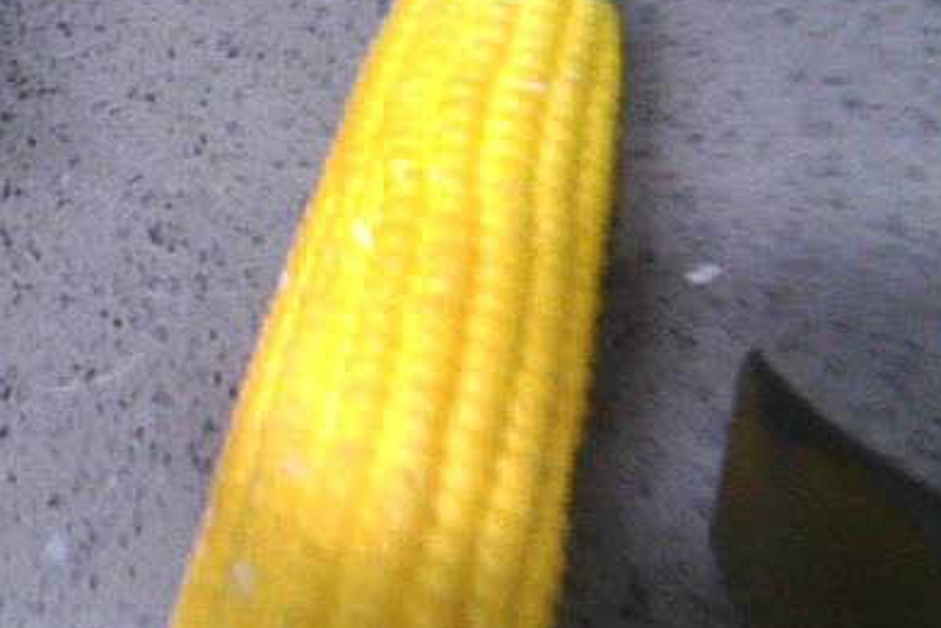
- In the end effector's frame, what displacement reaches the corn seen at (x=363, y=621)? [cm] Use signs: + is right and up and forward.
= (0.5, -3.6, 2.4)
